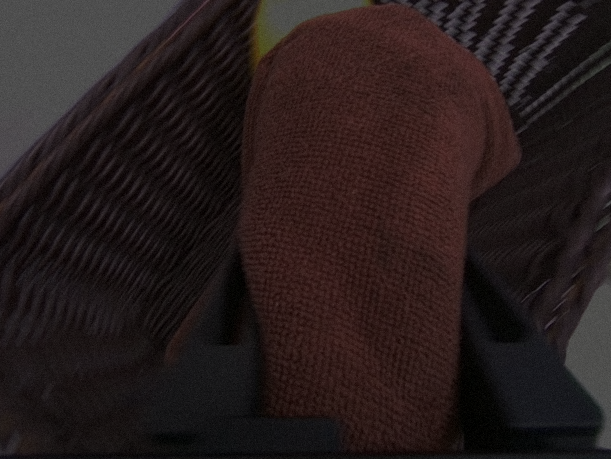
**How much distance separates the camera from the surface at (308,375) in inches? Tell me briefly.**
The depth of the surface at (308,375) is 2.8 inches.

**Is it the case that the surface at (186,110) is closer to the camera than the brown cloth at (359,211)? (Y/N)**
N

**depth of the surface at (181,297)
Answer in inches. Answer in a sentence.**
Seen from the camera, the surface at (181,297) lies at a depth of 9.3 inches.

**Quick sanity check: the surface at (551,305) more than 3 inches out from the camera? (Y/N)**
Y

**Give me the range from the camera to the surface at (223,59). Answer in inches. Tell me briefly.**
The camera depth at the surface at (223,59) is 7.8 inches.

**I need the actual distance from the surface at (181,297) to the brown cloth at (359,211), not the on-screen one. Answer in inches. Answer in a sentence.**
The brown cloth at (359,211) lies at a distance from the surface at (181,297) of about 7.2 inches.

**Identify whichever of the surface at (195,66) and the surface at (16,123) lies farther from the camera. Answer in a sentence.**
Of the surface at (195,66) and the surface at (16,123), the more remote from the camera is the surface at (16,123).

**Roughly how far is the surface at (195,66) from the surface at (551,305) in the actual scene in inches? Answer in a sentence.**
As the crow flies, the surface at (195,66) to the surface at (551,305) is 6.9 inches.

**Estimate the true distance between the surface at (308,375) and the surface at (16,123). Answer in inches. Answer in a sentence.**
In the real scene, the surface at (308,375) and the surface at (16,123) are separated by 13.7 inches, point to point.

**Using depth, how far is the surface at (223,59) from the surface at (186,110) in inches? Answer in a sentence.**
Between the surface at (223,59) and the surface at (186,110), the distance is 1.2 inches.

